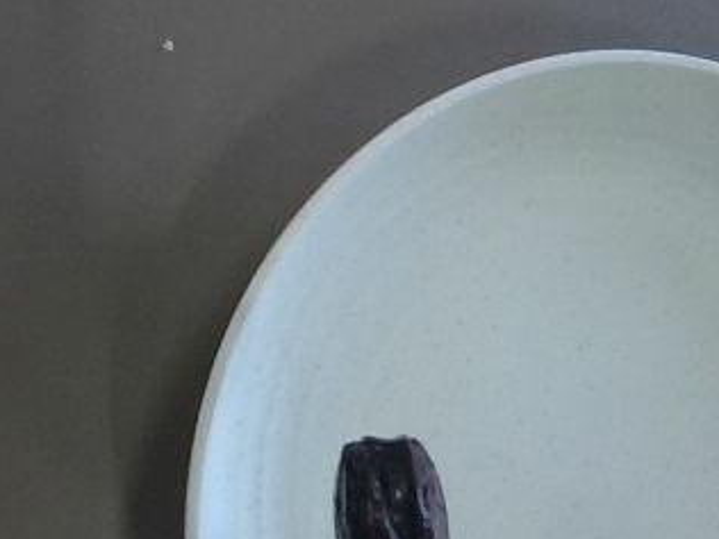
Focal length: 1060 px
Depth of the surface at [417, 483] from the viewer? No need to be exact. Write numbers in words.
six inches
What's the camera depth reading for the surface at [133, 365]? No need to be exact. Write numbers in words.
nine inches
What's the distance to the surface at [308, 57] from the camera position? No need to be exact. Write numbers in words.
ten inches
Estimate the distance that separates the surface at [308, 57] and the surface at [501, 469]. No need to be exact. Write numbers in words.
four inches
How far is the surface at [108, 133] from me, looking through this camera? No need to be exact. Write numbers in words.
nine inches
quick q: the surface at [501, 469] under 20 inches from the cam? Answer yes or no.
yes
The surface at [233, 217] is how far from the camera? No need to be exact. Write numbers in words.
nine inches
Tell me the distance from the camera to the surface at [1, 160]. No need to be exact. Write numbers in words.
nine inches
